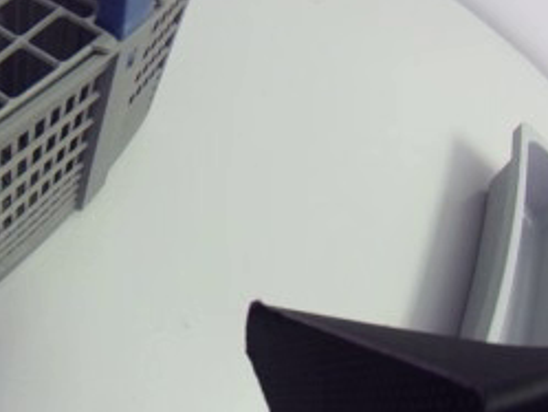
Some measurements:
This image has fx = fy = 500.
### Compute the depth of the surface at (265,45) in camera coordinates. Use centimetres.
It's roughly 36.0 cm from the lens.

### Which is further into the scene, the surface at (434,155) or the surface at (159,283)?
The surface at (434,155) is further away.

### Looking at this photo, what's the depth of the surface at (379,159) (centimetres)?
Roughly 34.8 cm.

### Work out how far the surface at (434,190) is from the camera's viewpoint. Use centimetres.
Depth: 36.0 cm.

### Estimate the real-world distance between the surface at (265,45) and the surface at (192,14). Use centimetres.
Straight line: 5.8 cm.

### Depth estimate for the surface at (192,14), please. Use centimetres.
Depth: 34.6 cm.

